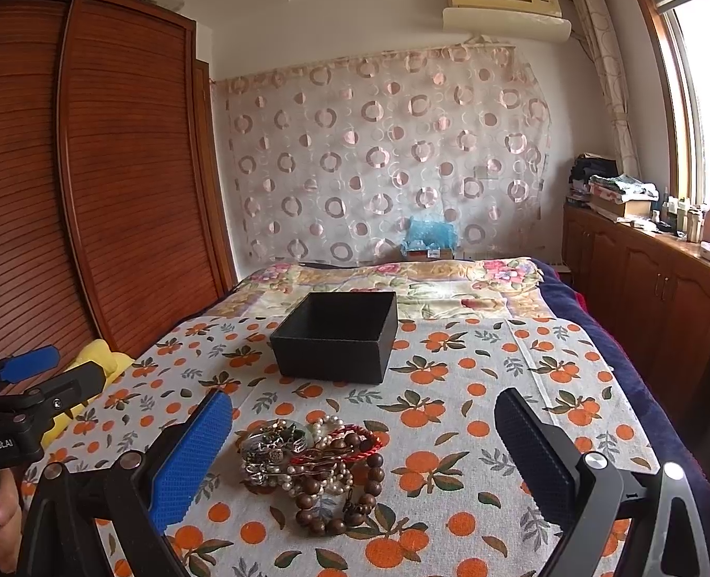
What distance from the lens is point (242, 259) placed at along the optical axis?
245.1 centimetres

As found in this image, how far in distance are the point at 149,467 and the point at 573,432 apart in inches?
12.39

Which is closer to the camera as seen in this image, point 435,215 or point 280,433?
point 280,433

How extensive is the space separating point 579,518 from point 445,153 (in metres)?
2.174

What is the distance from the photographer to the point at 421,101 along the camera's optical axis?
1814 mm

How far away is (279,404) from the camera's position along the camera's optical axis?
0.329 metres

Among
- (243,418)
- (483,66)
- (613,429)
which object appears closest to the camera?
(613,429)

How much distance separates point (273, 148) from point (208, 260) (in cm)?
111.7

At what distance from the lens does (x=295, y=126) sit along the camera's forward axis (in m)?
2.008

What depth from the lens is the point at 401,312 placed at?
1.135 metres

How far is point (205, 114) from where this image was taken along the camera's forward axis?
1.952m

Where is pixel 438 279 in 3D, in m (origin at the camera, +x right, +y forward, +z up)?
(0.362, 1.372, 0.041)

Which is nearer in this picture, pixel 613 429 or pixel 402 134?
pixel 613 429

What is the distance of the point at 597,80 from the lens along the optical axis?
56.27 inches

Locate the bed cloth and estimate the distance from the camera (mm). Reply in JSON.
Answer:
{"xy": [471, 400], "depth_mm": 297}

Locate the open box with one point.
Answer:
[338,337]

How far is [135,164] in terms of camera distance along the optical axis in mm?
906

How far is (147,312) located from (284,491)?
1.044 m

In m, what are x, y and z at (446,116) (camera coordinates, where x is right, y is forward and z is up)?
(0.580, 1.822, 1.121)
